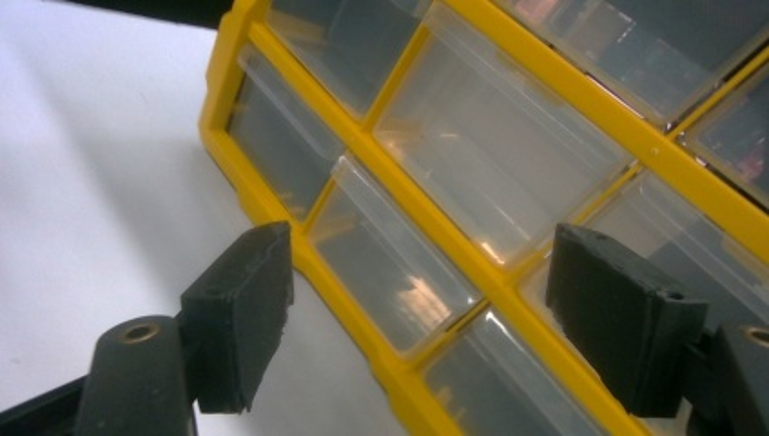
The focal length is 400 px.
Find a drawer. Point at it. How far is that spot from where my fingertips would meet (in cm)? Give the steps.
Where the fingertips would meet: at (415, 241), depth ≈ 11.2 cm
Drawer: at (505, 157), depth ≈ 19.8 cm
Ahead = object depth - fingertip depth = 19.8 - 11.2 = 8.6 cm
Right of the fingertips ≈ 5.2 cm
Down from the fingertips ≈ -3.7 cm
Total distance = sqrt(ahead^2 + right^2 + down^2) = sqrt(8.6^2 + 5.2^2 + (-3.7)^2) = 10.7 cm
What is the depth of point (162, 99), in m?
0.350
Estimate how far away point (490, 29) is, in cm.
17.9
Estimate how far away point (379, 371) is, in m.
0.257
